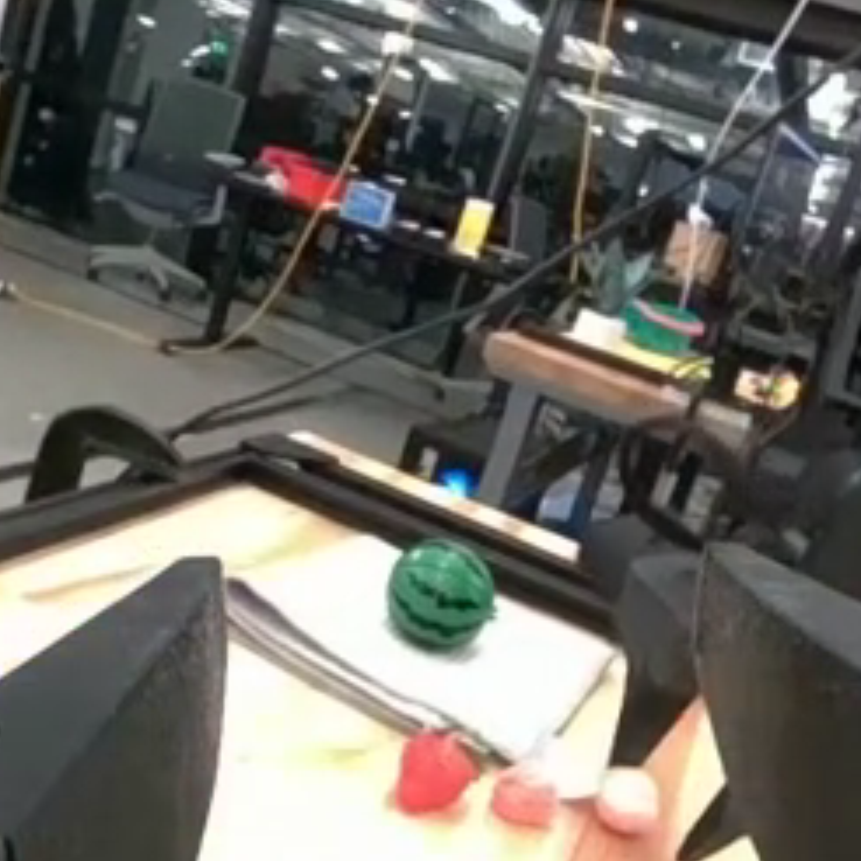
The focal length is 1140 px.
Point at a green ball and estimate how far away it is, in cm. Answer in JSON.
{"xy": [446, 582], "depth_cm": 62.7}
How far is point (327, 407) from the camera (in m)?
3.979
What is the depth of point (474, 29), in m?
4.648
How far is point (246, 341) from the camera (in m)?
4.642
